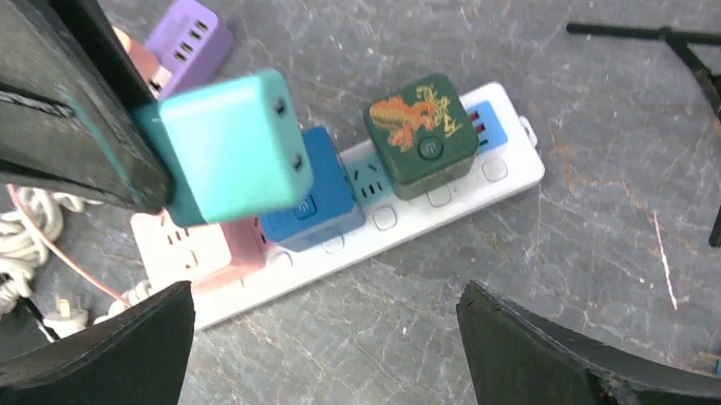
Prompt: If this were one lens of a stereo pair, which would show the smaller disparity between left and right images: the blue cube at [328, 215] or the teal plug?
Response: the blue cube

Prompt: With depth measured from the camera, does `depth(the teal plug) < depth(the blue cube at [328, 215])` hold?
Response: yes

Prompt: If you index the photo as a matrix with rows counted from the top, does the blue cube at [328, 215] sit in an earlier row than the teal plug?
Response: no

